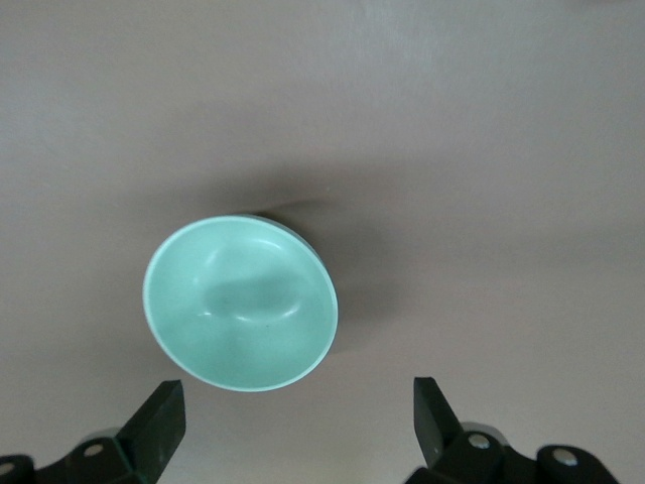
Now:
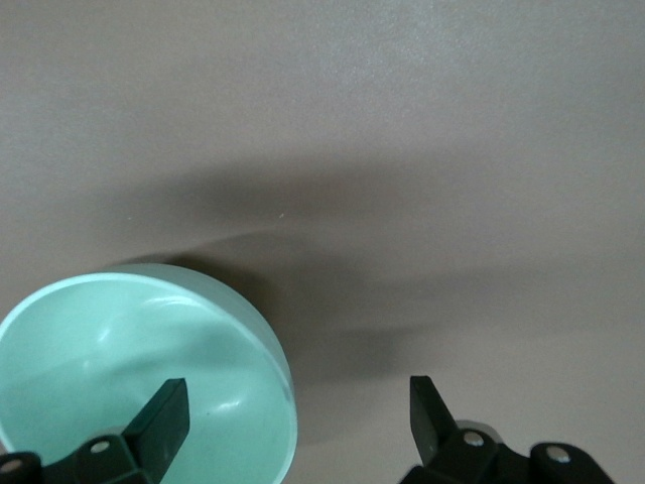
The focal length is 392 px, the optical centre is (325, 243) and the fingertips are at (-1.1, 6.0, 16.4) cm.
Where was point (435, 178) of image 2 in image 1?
[432, 171]
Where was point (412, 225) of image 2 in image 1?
[415, 202]
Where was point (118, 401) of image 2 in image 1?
[216, 311]
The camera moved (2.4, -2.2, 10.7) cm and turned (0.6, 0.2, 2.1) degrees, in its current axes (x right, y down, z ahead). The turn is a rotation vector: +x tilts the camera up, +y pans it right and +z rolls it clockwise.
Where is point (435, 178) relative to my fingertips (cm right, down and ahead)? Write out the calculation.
In image 1: (432, 171)
Lens distortion: small
Without the rotation = (432, 171) rotated by (-0.6, -0.2, -2.1) degrees = (428, 171)
Shift in x = 428 - 435 = -7 px, too small to triangulate
Depth ≈ 17.8 cm
Right of the camera = (x - centre x) · depth / focal length = (435 - 325) · 17.8 / 392 = 5.0 cm
Down from the camera = (y - centre y) · depth / focal length = (178 - 243) · 17.8 / 392 = -3.0 cm
From the fingertips = (right, down, depth) - fingertips = (5.0, -3.0, 17.8) - (-1.1, 6.0, 16.4) = (6.1, -9.0, 1.4) cm
Between the fingers? no
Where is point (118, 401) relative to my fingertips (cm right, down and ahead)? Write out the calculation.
In image 1: (216, 311)
Lens distortion: small
Without the rotation = (216, 311) rotated by (-0.6, -0.2, -2.1) degrees = (217, 319)
Shift in x = 217 - 118 = 99 px
Pixels from centre = 217 - 325 = -108 px
Depth = (focal length · move right - pixels from centre · move ahead) / shift = (392 · 2.4 - (-108) · 10.7) / 99 = (940.8 - (-1155.6)) / 99 = 2096.4 / 99 = 21.2 cm
Right of the camera ≈ -11.3 cm
Down from the camera ≈ 8.7 cm
From the fingertips = (right, down, depth) - fingertips = (-11.3, 8.7, 21.2) - (-1.1, 6.0, 16.4) = (-10.2, 2.7, 4.8) cm
Between the fingers? no
